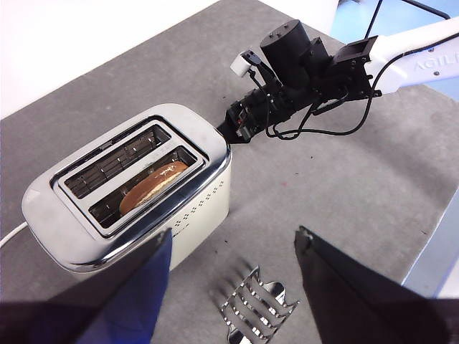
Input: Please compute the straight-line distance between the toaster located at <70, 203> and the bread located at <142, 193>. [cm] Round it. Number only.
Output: 8
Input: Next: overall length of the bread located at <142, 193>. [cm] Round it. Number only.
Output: 10
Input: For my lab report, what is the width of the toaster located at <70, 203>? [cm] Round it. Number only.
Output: 25
